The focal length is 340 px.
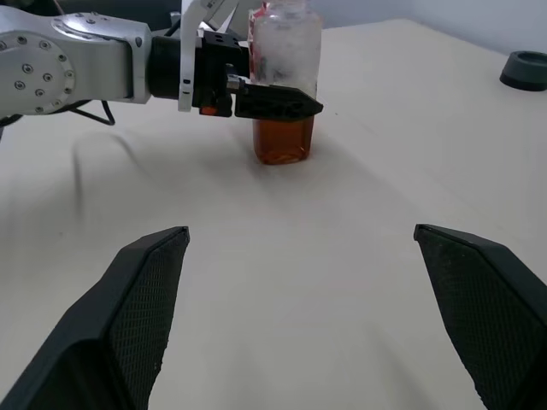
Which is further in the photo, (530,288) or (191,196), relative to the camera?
(191,196)

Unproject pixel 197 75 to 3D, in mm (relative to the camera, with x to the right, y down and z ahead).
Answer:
(-55, -102, 266)

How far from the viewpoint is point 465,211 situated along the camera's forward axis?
0.959 ft

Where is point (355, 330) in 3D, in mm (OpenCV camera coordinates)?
(55, 79, 211)

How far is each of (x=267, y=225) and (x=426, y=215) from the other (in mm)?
137

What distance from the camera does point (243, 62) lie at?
276mm

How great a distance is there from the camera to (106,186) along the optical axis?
1.027 ft

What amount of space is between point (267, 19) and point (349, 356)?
0.775ft

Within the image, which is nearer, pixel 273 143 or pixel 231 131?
pixel 273 143

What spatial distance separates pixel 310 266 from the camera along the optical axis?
24.8 cm

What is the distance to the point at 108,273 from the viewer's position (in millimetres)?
70

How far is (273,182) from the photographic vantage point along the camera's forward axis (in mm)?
320

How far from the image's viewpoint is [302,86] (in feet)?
0.918

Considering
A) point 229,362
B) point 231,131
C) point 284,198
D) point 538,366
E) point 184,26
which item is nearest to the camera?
point 538,366

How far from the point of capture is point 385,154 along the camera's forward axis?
1.176 feet

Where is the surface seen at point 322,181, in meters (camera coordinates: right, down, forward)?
(0.052, -0.022, 0.323)

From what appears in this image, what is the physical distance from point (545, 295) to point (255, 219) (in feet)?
0.752

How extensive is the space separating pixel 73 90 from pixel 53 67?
19mm

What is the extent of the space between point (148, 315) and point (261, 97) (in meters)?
0.228

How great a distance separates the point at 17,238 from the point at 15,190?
0.069 meters

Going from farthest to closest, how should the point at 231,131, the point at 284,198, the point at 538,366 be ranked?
the point at 231,131 → the point at 284,198 → the point at 538,366

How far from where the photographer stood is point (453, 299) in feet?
0.273

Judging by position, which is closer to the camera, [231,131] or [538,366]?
[538,366]
